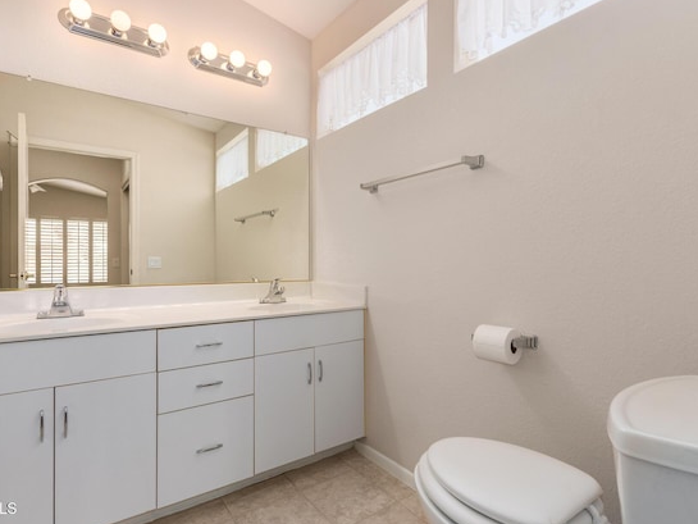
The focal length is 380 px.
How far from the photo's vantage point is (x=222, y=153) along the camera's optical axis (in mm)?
2123

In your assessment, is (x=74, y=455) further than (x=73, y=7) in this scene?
No

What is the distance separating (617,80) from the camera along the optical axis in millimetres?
1105

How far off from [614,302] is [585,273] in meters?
0.11

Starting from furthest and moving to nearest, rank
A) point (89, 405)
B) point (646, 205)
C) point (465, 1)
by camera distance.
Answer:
point (465, 1), point (89, 405), point (646, 205)

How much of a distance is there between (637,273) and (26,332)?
193cm

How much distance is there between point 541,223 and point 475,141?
42cm

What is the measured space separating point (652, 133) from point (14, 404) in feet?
6.63

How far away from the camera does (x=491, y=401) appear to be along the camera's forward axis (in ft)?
4.71

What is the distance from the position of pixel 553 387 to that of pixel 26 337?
5.56 feet

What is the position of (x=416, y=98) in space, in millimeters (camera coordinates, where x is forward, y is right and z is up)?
(1714, 305, 742)

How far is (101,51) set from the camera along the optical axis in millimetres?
1756

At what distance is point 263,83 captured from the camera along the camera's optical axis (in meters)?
2.20

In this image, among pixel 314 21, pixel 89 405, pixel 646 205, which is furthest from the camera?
pixel 314 21

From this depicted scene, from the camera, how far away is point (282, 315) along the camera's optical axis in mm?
1713

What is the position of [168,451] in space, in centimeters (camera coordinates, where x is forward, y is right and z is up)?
(141, -69, -72)

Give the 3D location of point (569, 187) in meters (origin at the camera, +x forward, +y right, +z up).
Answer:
(1.21, 0.69, 0.23)

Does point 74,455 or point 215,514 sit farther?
point 215,514

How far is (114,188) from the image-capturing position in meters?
1.81

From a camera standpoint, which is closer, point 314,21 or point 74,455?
point 74,455

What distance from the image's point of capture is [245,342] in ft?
5.26

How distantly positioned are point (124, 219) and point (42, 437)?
3.36 ft

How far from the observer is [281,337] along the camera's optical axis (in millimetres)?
1715
